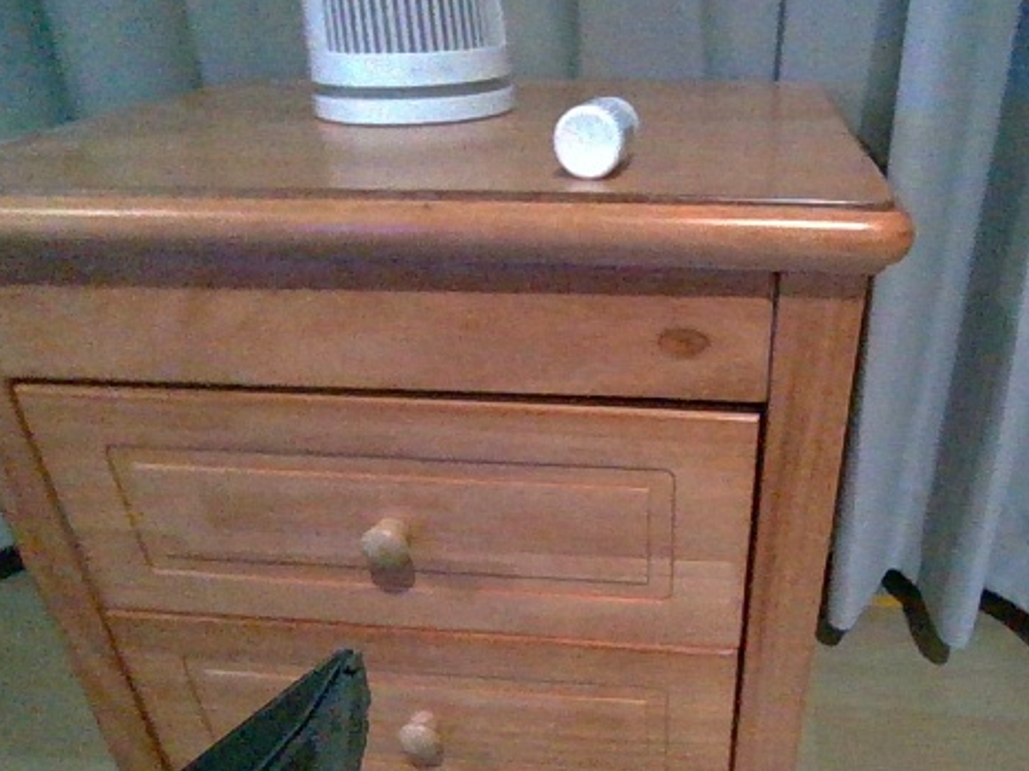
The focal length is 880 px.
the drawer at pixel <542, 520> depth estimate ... 18 inches
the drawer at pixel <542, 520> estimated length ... 15 inches
